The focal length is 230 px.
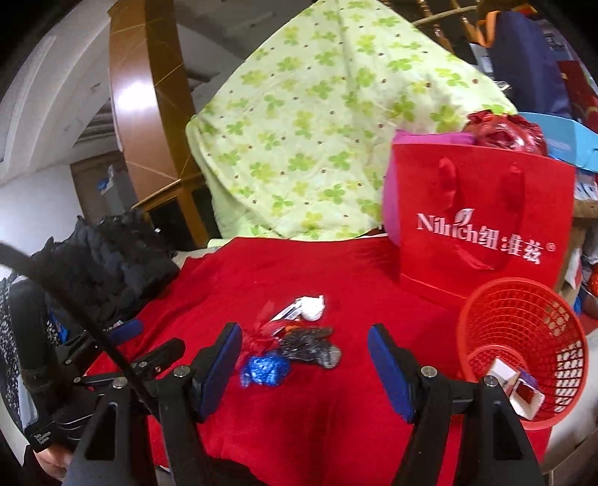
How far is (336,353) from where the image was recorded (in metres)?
0.376

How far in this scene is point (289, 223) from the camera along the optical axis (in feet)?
3.297

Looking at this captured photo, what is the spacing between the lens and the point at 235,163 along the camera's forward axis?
3.479 ft

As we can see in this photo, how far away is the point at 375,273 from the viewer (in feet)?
2.008

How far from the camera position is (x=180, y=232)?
1134 mm

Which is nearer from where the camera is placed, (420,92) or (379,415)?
(379,415)

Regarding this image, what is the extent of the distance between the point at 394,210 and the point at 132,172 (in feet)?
4.480

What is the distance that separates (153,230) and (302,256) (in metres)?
0.848

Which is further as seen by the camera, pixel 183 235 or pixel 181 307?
pixel 183 235

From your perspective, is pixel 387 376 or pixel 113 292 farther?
pixel 113 292

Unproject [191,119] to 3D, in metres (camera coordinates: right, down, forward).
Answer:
(-0.645, -0.837, 1.030)

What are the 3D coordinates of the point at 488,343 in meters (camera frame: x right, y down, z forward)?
(0.336, 0.145, 0.294)

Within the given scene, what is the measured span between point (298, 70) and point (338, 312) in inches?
43.47

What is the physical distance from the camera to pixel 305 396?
13.66 inches

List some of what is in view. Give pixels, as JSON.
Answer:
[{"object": "red plastic mesh basket", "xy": [523, 337]}]

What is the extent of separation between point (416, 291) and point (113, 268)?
0.983 meters

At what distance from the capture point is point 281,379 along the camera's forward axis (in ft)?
1.184

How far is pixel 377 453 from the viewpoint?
0.228 metres
